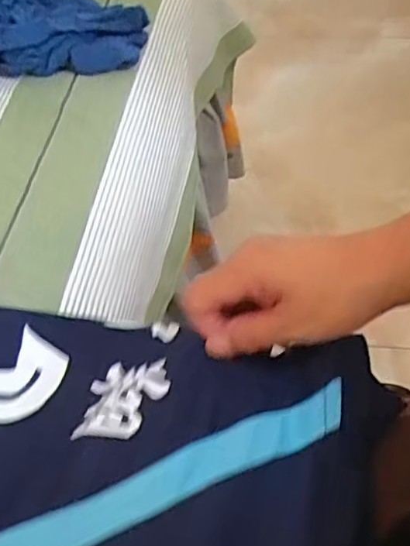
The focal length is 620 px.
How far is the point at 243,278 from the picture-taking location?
1.111 ft

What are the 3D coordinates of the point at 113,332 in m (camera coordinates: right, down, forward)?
(-0.059, 0.038, 0.401)

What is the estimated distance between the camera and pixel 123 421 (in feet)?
1.131

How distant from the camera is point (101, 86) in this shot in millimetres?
571

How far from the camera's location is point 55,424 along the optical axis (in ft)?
1.230

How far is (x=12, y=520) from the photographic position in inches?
13.22

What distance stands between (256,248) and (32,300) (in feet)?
0.641

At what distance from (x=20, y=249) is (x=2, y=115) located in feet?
0.545

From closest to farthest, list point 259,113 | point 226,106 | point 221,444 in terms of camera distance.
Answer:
point 221,444, point 226,106, point 259,113

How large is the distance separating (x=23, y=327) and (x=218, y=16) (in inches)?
20.01

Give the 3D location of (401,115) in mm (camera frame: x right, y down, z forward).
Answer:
(404, -325, 1269)

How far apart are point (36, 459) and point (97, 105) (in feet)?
1.062

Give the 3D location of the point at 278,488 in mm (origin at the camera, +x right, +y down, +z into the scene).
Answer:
(40, 116, 338)

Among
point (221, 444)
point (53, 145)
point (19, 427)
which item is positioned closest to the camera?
point (221, 444)

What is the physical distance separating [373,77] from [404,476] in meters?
1.124

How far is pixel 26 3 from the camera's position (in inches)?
24.12

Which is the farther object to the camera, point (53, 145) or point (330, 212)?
point (330, 212)

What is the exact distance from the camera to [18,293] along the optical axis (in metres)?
0.453

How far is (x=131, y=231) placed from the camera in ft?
1.774

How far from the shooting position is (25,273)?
1.516 ft

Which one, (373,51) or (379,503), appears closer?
(379,503)

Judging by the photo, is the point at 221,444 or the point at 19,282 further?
the point at 19,282

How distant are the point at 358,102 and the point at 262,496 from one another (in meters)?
1.082
